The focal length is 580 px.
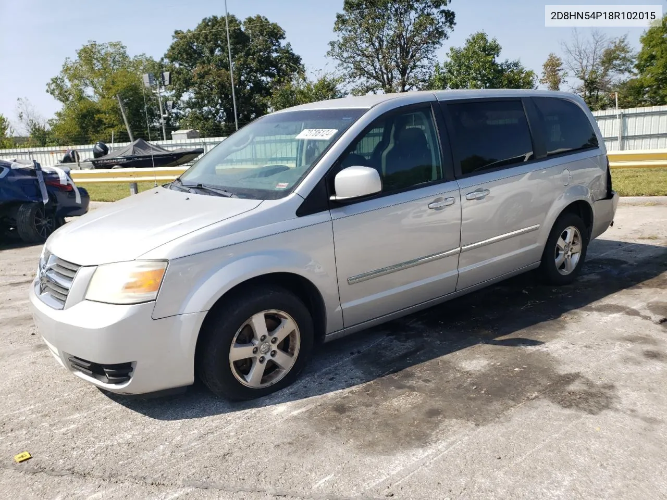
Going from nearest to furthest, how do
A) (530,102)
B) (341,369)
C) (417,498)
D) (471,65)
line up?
(417,498) → (341,369) → (530,102) → (471,65)

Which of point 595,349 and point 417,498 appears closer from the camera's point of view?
point 417,498

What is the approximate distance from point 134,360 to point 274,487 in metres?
1.05

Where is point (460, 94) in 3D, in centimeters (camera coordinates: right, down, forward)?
(102, -125, 471)

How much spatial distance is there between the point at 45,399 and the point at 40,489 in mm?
1076

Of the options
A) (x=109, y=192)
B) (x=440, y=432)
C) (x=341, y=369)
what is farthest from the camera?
(x=109, y=192)

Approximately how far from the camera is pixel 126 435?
10.7 feet

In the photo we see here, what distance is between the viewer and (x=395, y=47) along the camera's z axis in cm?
4528

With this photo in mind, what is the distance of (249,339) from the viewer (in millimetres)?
3521

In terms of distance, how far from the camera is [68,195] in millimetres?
10102

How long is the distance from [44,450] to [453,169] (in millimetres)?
3243

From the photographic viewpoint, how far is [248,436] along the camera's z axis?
3168 millimetres

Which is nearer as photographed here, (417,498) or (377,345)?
(417,498)

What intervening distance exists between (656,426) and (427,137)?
7.90 ft

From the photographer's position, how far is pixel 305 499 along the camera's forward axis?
2605 mm

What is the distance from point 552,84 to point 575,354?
1987 inches

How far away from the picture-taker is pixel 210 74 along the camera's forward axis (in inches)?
2285

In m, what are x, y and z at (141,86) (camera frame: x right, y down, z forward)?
(-20.70, -17.66, 62.91)

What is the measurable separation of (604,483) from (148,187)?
1777cm

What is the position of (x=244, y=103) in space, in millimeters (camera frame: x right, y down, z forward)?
(-8920, -14641, 58250)

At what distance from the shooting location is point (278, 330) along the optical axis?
11.7ft

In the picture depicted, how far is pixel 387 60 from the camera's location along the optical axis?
45188mm

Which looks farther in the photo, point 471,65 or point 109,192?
point 471,65
